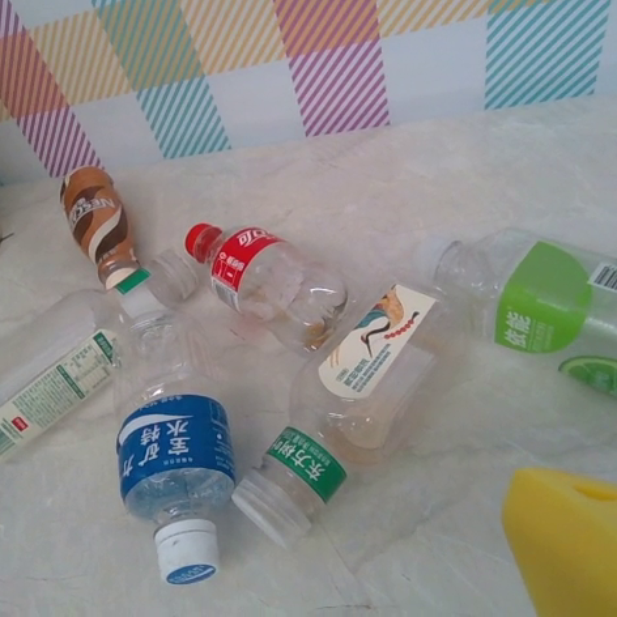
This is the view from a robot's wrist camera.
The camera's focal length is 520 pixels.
Q1. How big is the gap between the gripper tips and the blue-labelled bottle near column 175, row 460? A rough figure will do.
A1. roughly 18 centimetres

Q2. Measure how far the green-collared bottle near column 361, row 382 is from the gripper's fingertips. A rough figure will do.
A2. About 18 centimetres.

